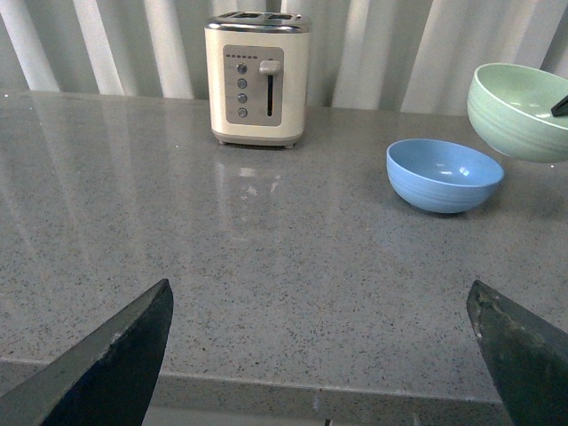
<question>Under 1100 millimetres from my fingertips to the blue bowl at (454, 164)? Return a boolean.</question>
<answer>True</answer>
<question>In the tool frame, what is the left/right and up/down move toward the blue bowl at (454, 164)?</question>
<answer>21.9 centimetres to the right, 10.3 centimetres down.</answer>
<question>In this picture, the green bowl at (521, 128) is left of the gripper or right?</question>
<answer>Right.</answer>
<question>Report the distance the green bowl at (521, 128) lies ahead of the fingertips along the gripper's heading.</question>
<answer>26.2 centimetres.</answer>
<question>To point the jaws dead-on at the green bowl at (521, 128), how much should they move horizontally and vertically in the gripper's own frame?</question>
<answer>22.3 centimetres to the right, 2.6 centimetres down.</answer>
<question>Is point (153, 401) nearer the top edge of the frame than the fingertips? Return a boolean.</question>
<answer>False.</answer>
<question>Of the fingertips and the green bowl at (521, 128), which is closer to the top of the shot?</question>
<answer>The green bowl at (521, 128).</answer>
